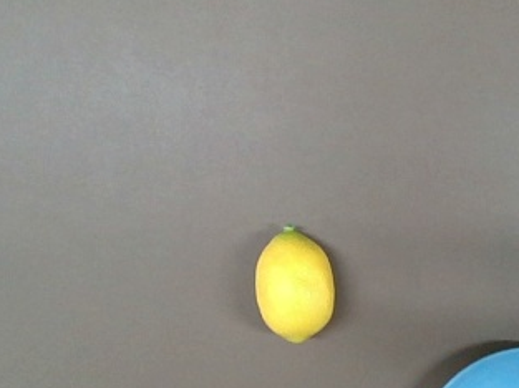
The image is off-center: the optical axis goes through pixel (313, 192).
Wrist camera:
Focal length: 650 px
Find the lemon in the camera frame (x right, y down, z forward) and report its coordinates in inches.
[-0.5, 2.6, 19.5]
